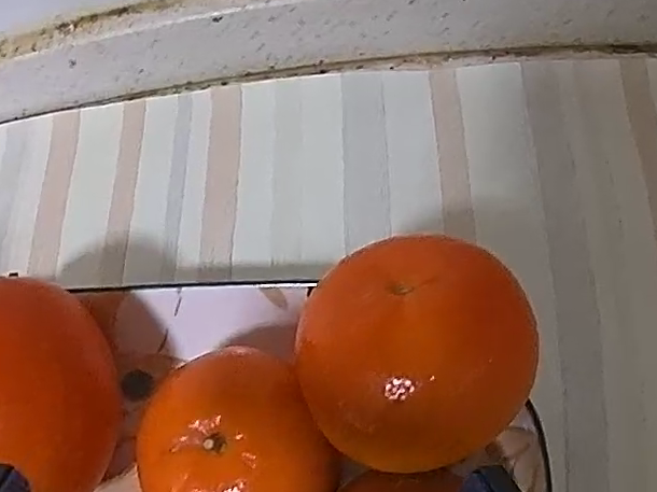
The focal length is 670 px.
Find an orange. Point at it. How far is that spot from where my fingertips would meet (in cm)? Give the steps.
Where the fingertips would meet: pixel (245, 481), depth ≈ 12.9 cm
Orange: pixel (417, 340), depth ≈ 15.1 cm
Ahead = object depth - fingertip depth = 15.1 - 12.9 = 2.2 cm
Right of the fingertips ≈ 4.0 cm
Down from the fingertips ≈ -2.7 cm
Distance = √(ahead² + right² + down²) = √(2.2² + 4.0² + (-2.7)²) = 5.3 cm
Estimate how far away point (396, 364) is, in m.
0.15
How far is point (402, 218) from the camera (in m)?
0.25
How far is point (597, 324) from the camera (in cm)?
21.4
